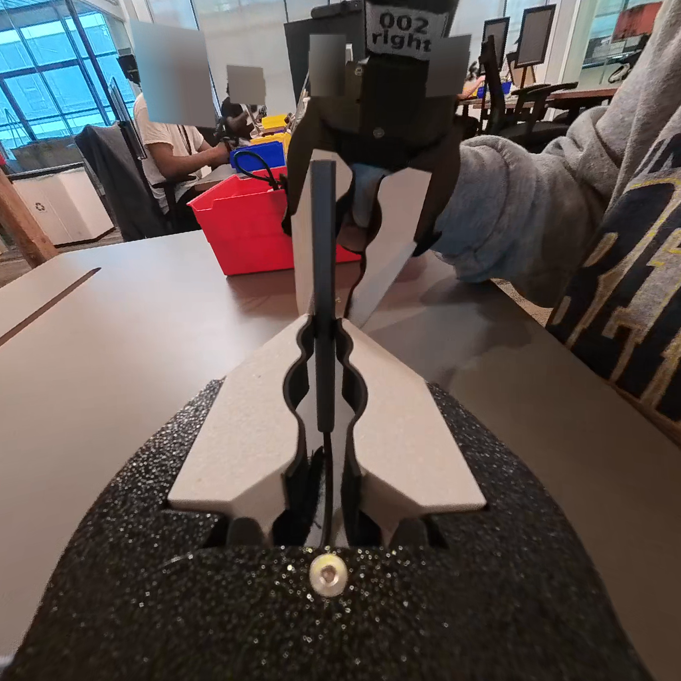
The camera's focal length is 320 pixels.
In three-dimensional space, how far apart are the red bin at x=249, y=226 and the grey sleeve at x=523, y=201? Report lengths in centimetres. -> 29.9
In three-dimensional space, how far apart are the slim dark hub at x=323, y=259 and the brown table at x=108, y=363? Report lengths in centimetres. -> 29.8
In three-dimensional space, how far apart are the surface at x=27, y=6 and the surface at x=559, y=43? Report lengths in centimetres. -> 698.7
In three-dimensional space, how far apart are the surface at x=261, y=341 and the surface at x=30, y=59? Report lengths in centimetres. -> 648.0
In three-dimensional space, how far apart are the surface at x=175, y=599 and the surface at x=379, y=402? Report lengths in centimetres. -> 6.0
